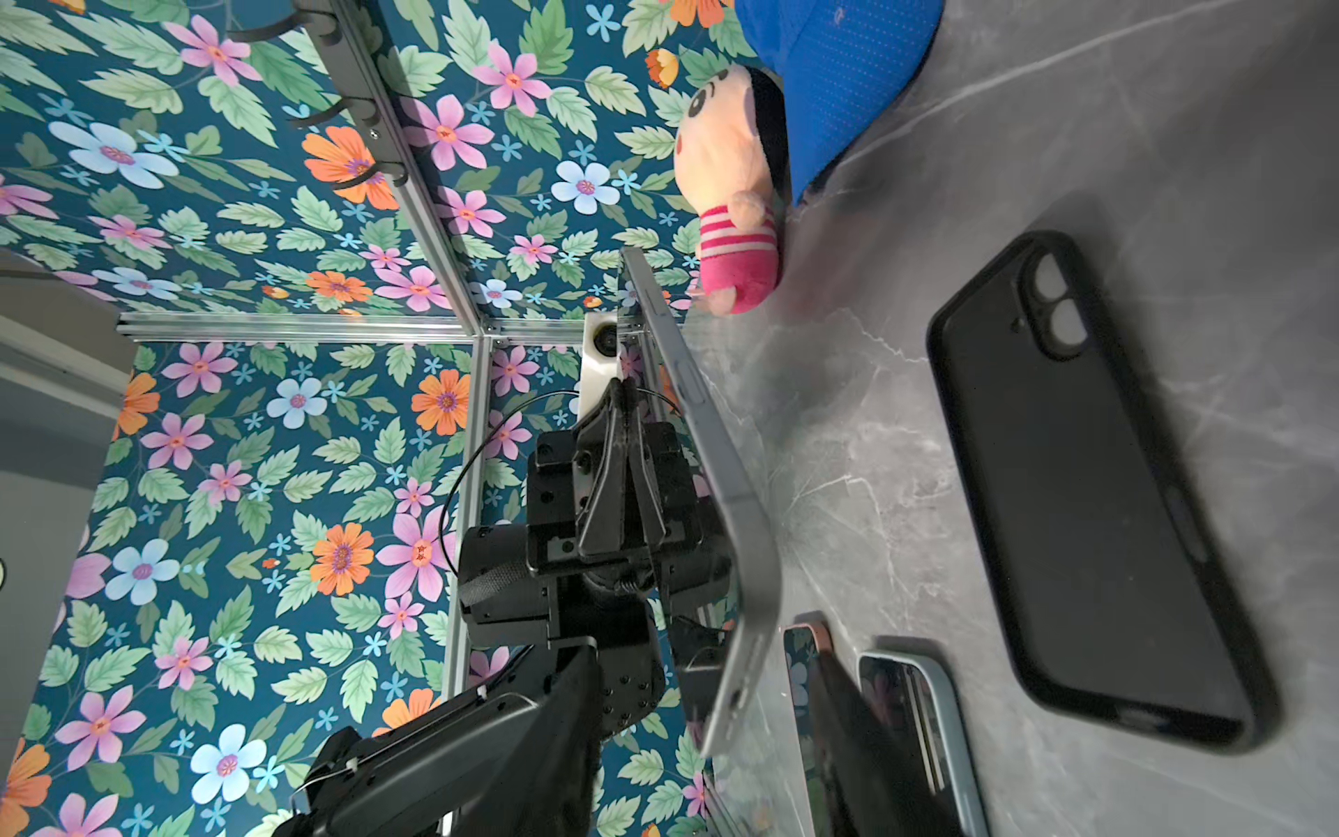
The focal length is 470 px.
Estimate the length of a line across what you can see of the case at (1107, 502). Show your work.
Real size ≈ 7.7 cm
Opposite edges: (984, 557), (1179, 471)
Apparent size = √((1179 - 984)² + (557 - 471)²) = 213 px
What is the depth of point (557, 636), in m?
0.31
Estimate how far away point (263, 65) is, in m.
0.45
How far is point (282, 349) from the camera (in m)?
0.84
